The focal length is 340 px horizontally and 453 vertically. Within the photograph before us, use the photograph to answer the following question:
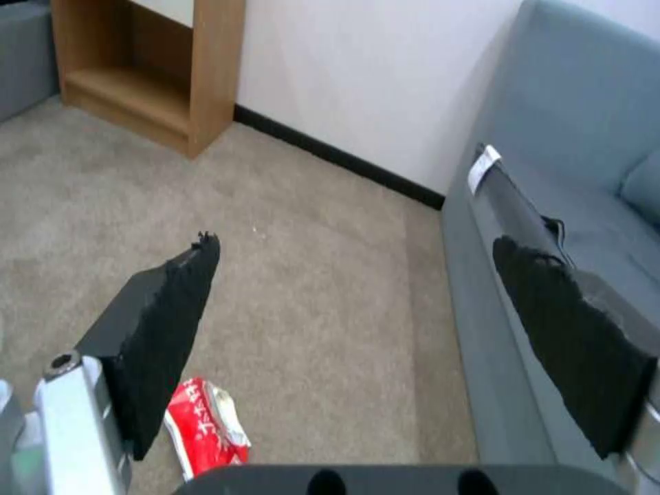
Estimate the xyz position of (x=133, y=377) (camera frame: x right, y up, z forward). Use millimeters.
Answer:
(-42, -21, 71)

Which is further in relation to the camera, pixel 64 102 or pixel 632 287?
pixel 64 102

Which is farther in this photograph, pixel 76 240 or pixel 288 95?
pixel 288 95

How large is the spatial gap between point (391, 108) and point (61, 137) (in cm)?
98.3

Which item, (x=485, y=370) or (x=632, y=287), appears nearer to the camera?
(x=632, y=287)

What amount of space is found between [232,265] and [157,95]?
58.1 cm

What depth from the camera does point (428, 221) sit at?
120.8cm

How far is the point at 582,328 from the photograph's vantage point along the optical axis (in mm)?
85

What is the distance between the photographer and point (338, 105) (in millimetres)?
1205

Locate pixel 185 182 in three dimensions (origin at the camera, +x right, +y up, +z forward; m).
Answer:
(-0.397, 0.135, 0.912)

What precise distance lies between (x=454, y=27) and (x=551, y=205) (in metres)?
0.604

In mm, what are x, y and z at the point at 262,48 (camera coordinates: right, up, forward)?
(-241, 525, 1167)

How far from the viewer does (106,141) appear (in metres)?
0.918

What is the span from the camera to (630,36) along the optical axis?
35.22 inches

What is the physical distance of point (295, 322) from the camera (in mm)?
710

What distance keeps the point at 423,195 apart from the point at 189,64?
926 millimetres

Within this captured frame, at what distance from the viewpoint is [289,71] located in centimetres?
118.1

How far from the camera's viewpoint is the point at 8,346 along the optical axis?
502 mm

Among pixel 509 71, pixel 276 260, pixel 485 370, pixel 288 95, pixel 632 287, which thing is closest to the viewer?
pixel 632 287

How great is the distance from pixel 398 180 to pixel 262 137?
0.524 m

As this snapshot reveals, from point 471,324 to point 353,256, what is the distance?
33.0 centimetres

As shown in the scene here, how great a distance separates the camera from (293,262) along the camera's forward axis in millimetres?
829

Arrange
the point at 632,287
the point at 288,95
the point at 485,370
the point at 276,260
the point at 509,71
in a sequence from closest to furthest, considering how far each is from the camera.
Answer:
the point at 632,287, the point at 485,370, the point at 276,260, the point at 509,71, the point at 288,95
